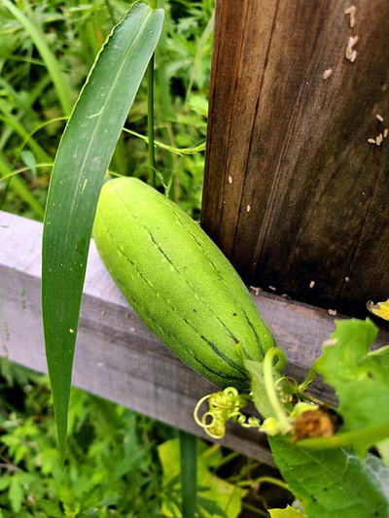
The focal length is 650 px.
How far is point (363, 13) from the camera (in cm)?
35.3
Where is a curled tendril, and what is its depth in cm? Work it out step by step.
Position in the image: (224, 412)
Edge pixels: (194, 419), (250, 399)
Size in pixels = √((250 − 194)² + (419 − 399)²) = 59 px
Physical size ≈ 3.8 cm
Distance = focal length × physical size / size in pixels = 650 × 3.8 / 59 = 41.9 cm
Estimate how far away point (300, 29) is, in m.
0.370
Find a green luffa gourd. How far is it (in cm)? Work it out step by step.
Position in the image: (179, 281)
Edge pixels: (105, 184), (249, 384)
Size in pixels = √((249 − 105)² + (384 − 184)²) = 246 px
Physical size ≈ 17.3 cm
Distance = focal length × physical size / size in pixels = 650 × 17.3 / 246 = 45.7 cm
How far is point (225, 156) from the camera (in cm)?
44.8
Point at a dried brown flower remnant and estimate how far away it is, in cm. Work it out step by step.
Position in the image: (313, 425)
Edge pixels: (295, 430), (332, 421)
Size in pixels = √((332 − 295)² + (430 − 421)²) = 38 px
Physical size ≈ 2.1 cm
Distance = focal length × physical size / size in pixels = 650 × 2.1 / 38 = 35.9 cm
